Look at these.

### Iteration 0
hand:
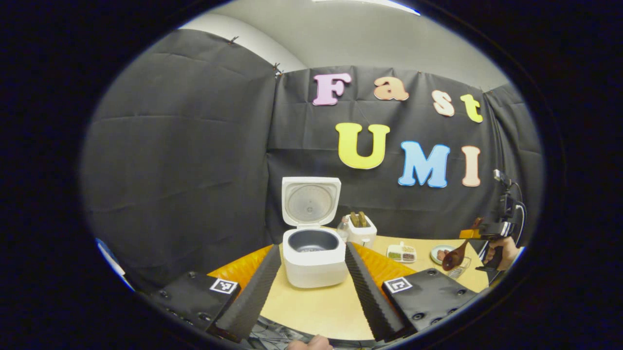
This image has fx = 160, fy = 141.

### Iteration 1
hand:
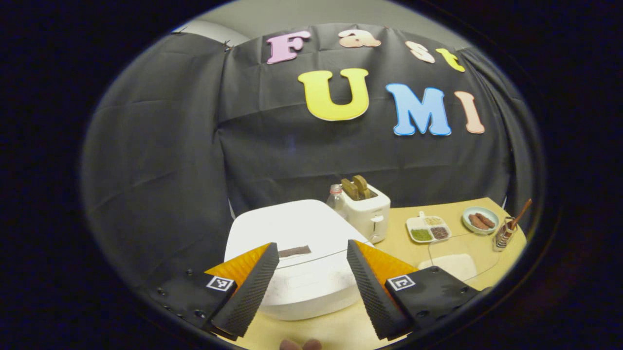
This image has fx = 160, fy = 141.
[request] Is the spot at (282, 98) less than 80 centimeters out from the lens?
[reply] yep
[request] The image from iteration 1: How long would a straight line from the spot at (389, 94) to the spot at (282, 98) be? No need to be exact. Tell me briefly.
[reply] That's roughly 46 centimeters.
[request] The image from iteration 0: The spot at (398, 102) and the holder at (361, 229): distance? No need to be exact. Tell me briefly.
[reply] It's about 96 centimeters.
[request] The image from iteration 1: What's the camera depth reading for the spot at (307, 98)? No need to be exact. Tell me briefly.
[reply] It's roughly 58 centimeters from the lens.
